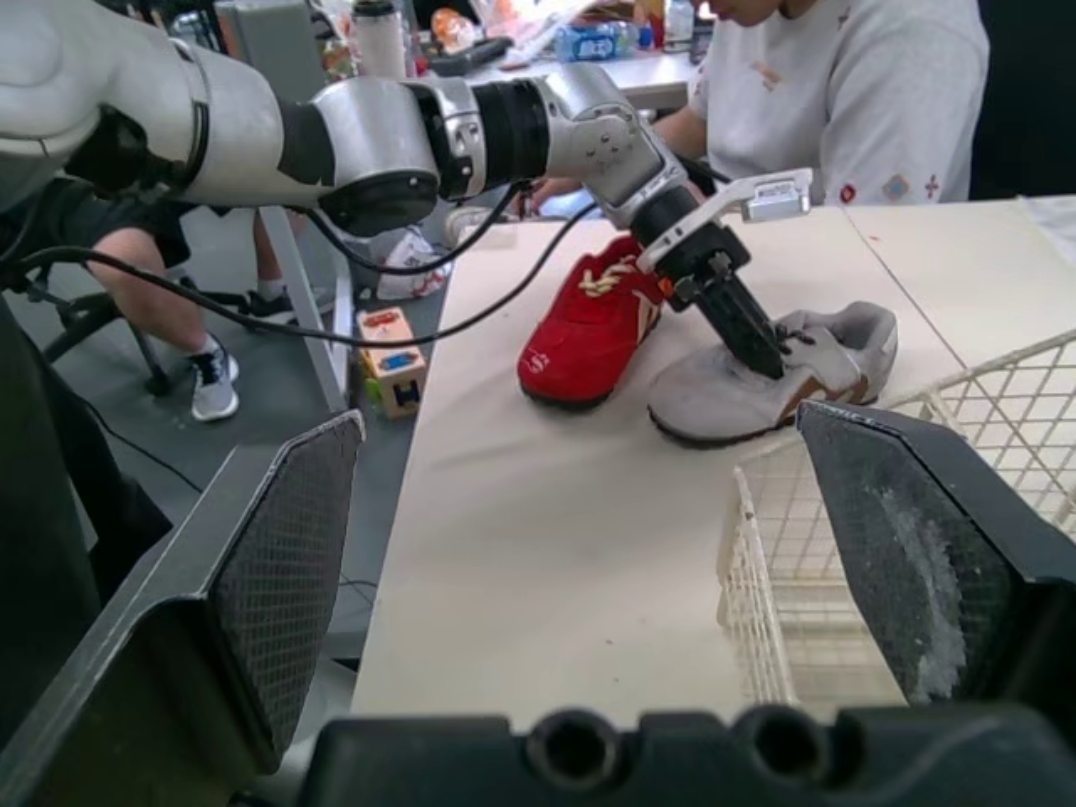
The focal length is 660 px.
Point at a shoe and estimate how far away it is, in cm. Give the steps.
Pixel: (708, 402)
Edge pixels: (649, 411), (896, 339)
Apparent span = √((896 - 649)² + (411 - 339)²) = 257 px
Physical span ≈ 16.2 cm
Distance from the camera = focal length · physical span / apparent span = 660 · 16.2 / 257 = 41.6 cm
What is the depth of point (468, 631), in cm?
33.2
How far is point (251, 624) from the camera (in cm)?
6.7
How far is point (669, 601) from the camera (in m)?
0.34
